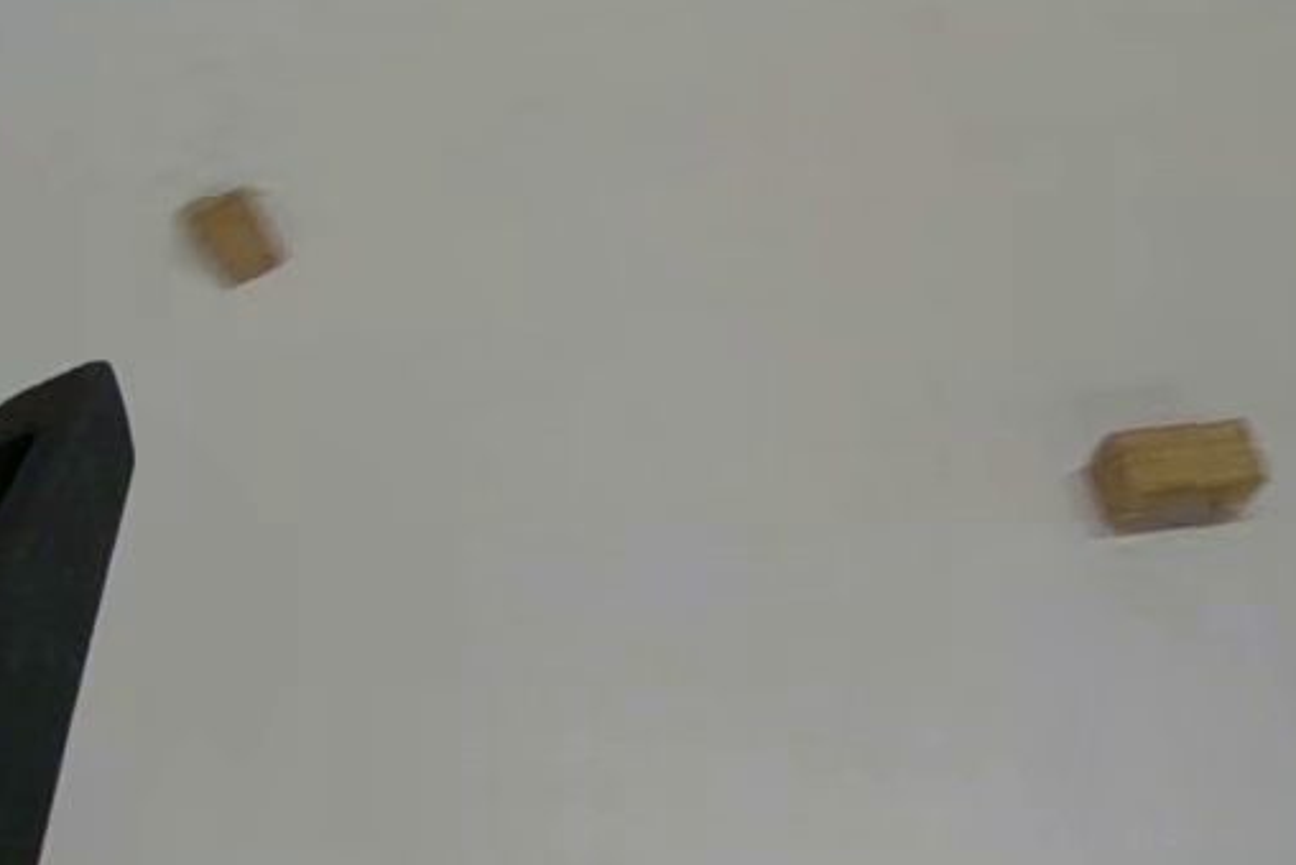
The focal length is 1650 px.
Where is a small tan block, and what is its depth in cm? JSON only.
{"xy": [1174, 478], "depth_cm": 65.3}
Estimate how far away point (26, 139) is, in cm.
70.9
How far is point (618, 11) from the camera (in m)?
0.779
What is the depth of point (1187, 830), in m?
0.622
